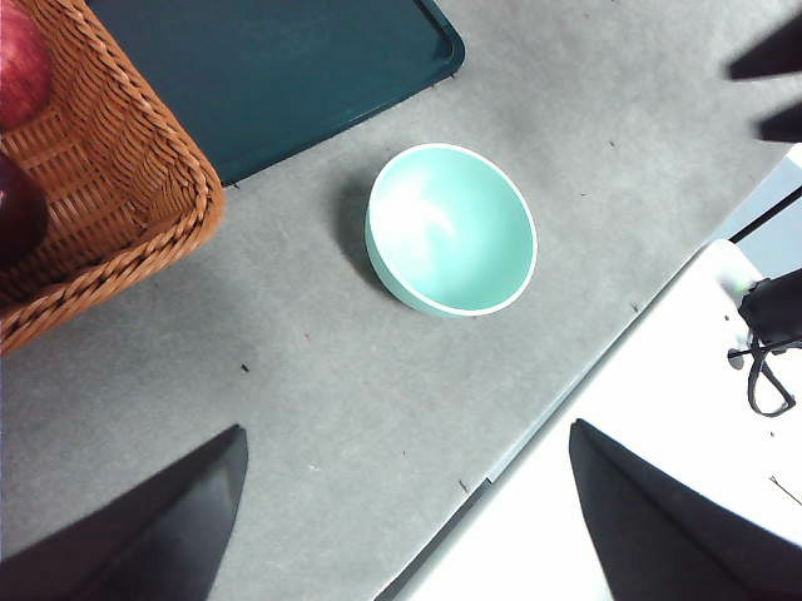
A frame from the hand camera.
Input: Suppose the plum stays put and the gripper edges left from the camera's view. Does the gap between them shrink?
Output: yes
Input: If you stood in front of the camera facing into its lens, which hand would be on the side of the plum: right or left?
Output: right
